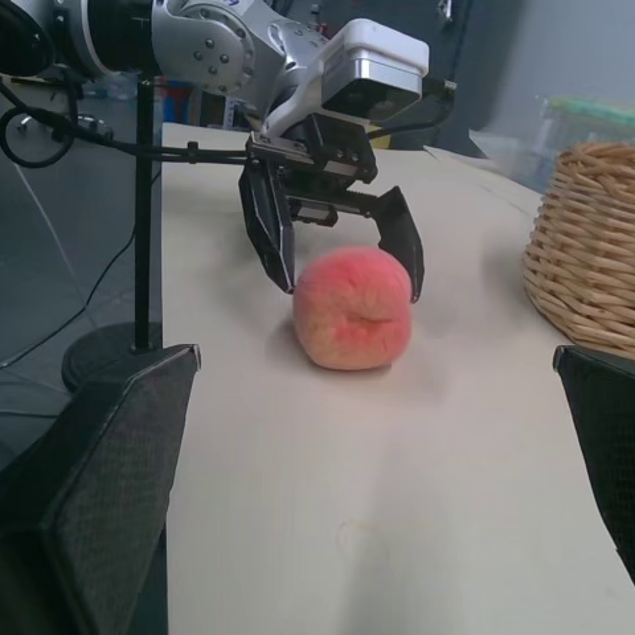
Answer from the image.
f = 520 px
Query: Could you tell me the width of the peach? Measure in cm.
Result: 5.4 centimeters.
